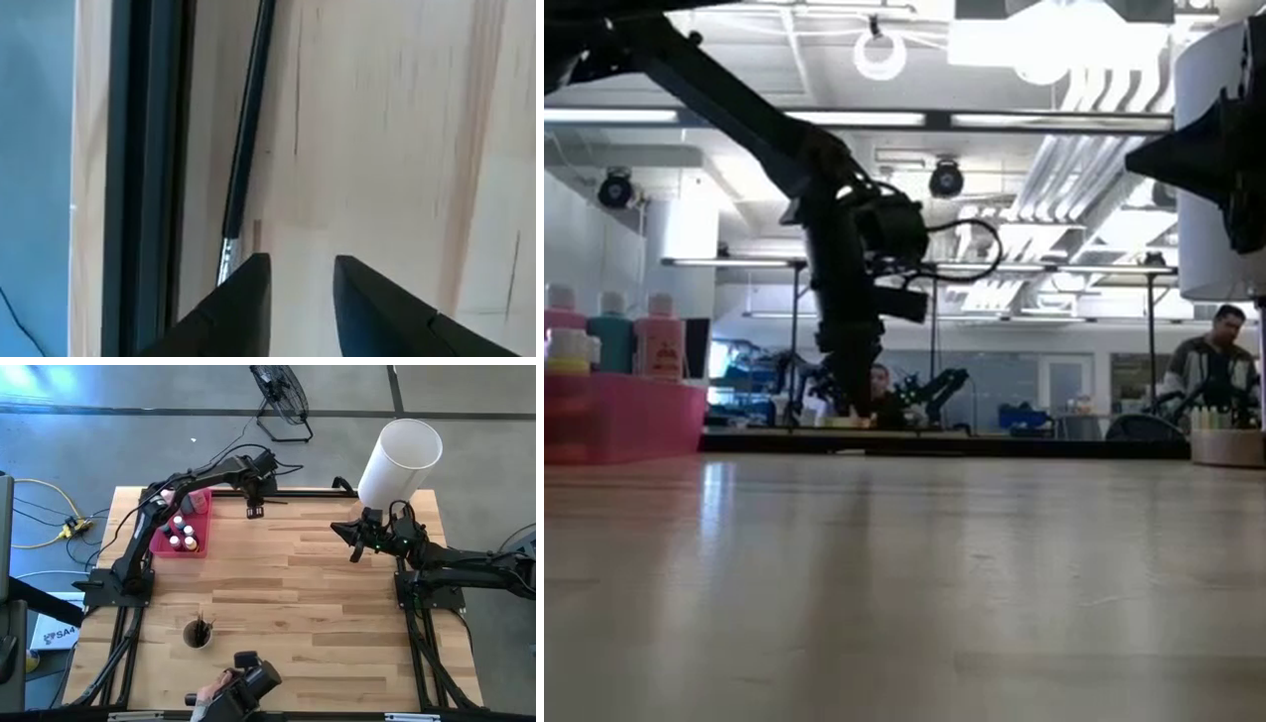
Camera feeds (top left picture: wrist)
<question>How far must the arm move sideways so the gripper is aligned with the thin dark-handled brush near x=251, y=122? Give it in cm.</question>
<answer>1.5 centimetres to the left, approximately.</answer>
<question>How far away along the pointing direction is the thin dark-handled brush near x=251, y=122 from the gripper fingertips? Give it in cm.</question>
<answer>4.4 centimetres.</answer>
